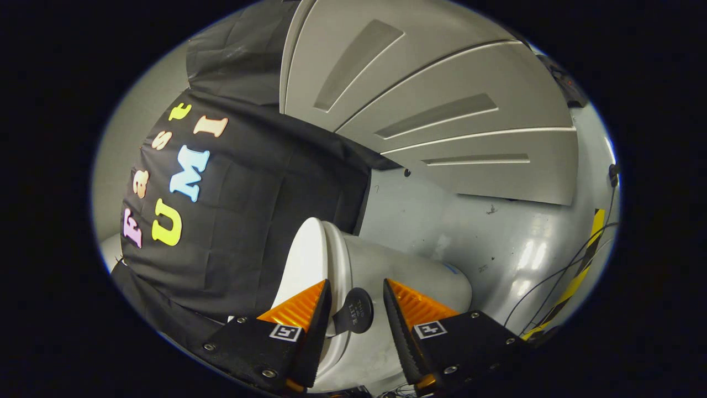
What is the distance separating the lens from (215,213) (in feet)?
2.87

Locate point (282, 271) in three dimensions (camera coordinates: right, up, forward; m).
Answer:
(-0.451, -0.443, 0.960)

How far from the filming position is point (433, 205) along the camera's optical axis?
2.065 ft

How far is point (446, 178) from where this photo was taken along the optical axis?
37.4 centimetres

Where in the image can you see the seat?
(338, 260)

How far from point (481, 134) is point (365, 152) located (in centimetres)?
92.6

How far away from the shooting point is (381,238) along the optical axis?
845 millimetres

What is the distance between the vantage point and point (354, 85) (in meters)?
0.15

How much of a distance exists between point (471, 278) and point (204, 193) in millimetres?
1440

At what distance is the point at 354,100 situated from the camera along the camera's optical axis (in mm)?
184

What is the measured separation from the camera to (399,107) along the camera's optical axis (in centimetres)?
17.0

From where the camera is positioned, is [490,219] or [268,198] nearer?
[490,219]

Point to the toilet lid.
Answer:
(306, 260)

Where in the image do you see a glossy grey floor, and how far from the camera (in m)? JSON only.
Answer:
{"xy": [458, 232], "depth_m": 0.502}

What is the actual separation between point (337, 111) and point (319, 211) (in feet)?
2.94

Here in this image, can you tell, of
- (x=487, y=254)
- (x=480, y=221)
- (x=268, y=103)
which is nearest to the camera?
(x=487, y=254)

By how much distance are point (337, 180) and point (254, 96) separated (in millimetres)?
866

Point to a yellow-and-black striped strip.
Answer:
[580,271]

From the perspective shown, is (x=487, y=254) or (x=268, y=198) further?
(x=268, y=198)

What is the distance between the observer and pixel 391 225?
805 millimetres

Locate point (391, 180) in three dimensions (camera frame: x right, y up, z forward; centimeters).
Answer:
(17.4, 15.5, 90.9)
